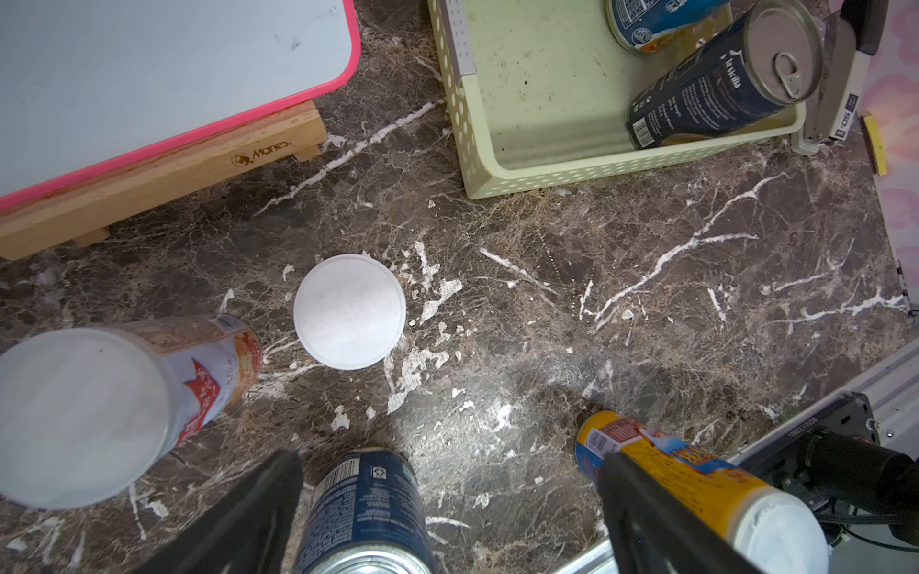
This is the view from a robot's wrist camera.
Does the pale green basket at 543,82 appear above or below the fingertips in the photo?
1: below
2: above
2: above
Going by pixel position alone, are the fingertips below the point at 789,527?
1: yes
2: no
2: no
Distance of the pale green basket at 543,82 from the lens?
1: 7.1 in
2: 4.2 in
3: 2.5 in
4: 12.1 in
4: 12.1 in
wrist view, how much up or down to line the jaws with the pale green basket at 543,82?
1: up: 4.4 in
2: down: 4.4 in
1: up: 4.4 in
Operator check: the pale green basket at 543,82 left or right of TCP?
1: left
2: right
2: right
